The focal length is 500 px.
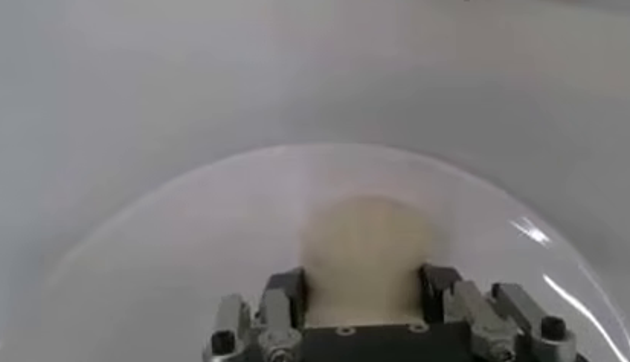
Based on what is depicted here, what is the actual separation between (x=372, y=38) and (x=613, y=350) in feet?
0.666

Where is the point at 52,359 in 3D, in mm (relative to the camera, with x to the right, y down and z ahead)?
(-114, 78, 226)

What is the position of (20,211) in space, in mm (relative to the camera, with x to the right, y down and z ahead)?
(-138, 14, 241)

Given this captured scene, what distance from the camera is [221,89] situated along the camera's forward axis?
255 millimetres

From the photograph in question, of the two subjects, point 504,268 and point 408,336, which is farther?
point 504,268

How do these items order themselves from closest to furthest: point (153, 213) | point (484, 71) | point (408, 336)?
point (408, 336) < point (153, 213) < point (484, 71)

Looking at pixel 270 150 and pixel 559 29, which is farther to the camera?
pixel 559 29

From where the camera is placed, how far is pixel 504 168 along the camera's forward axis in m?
0.261

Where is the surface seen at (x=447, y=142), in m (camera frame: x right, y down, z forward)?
(0.070, -0.020, 0.261)

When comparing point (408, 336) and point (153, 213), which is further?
point (153, 213)

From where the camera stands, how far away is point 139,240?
0.757ft

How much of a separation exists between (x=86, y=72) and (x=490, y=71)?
209 mm

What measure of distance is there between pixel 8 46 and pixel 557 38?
0.287 m

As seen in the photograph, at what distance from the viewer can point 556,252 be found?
252mm

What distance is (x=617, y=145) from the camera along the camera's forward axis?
0.268 metres

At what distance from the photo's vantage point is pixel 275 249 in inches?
9.53

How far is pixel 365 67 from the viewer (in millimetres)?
262

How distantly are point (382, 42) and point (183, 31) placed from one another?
0.103m

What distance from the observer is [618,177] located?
0.266 meters

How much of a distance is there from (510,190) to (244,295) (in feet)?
0.476

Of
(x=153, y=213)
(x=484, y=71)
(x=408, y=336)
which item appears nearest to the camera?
(x=408, y=336)

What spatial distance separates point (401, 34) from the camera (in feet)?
0.872

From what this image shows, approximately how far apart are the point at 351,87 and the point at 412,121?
0.119 ft
